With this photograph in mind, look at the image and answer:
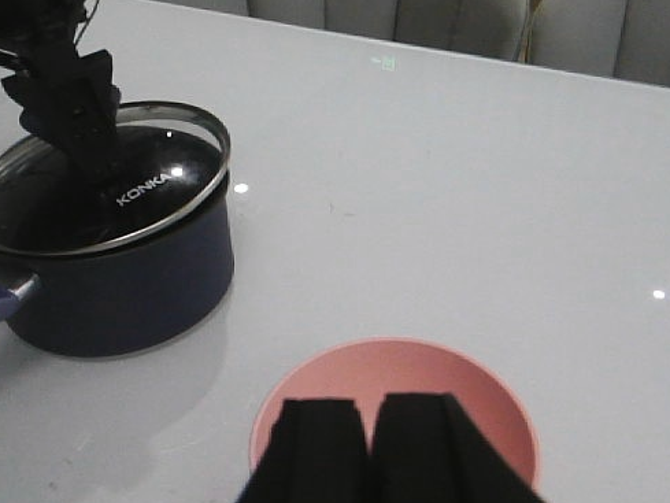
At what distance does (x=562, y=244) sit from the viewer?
0.536m

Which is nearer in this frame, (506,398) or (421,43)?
(506,398)

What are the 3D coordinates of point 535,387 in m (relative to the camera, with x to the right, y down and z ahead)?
(0.124, 0.084, 0.414)

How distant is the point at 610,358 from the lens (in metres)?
0.432

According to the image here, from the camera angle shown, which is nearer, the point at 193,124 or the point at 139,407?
the point at 139,407

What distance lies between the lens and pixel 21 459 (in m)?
0.379

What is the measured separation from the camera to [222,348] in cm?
44.6

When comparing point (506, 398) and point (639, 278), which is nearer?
point (506, 398)

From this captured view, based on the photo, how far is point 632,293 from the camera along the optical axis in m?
0.484

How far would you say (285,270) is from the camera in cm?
51.2

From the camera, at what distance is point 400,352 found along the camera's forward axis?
1.244 feet

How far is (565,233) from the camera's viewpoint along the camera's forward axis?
0.548 metres

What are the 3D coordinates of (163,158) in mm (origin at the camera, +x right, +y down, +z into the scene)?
(-116, -63, 462)

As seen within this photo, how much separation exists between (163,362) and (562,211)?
35.1 cm

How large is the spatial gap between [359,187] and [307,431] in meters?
0.523

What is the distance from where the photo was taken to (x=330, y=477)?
0.284 ft

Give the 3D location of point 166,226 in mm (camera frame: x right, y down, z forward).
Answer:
(-100, -15, 404)

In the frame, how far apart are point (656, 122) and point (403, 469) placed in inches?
28.32

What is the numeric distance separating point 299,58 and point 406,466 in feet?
2.741

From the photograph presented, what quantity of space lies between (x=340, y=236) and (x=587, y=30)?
0.659 m

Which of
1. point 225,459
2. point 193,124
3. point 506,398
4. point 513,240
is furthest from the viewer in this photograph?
point 513,240

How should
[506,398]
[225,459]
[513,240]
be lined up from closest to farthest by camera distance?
[506,398]
[225,459]
[513,240]

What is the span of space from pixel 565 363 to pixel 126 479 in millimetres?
272
